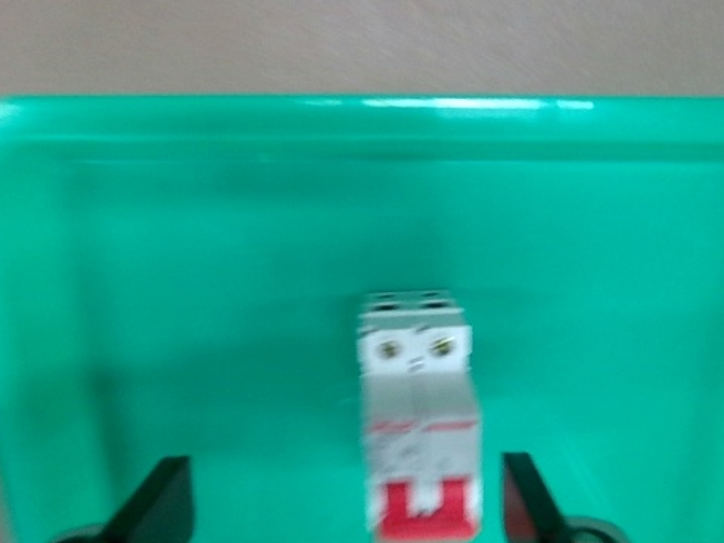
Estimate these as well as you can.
Lining up the fingers on the breaker at (x=418, y=413) means moving them 21 mm right and 11 mm up.
